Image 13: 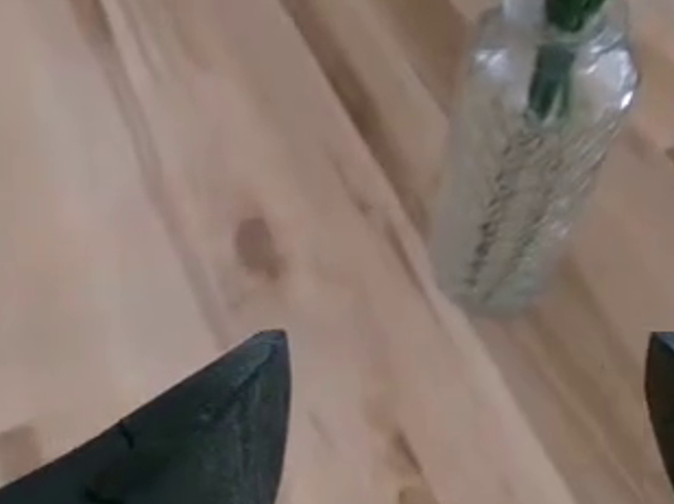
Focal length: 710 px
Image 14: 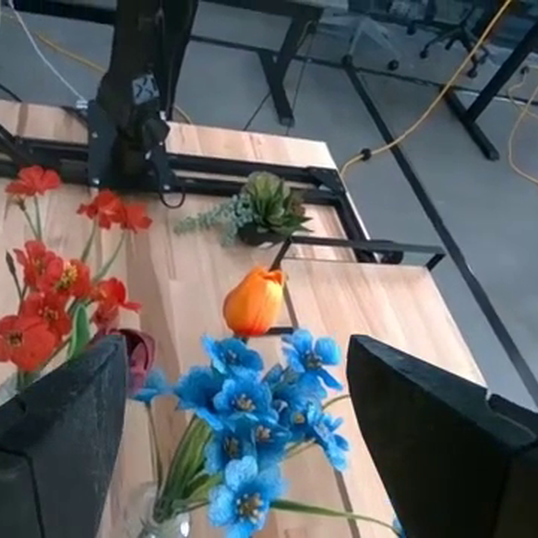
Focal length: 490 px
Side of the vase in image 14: left.
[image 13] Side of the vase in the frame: right.
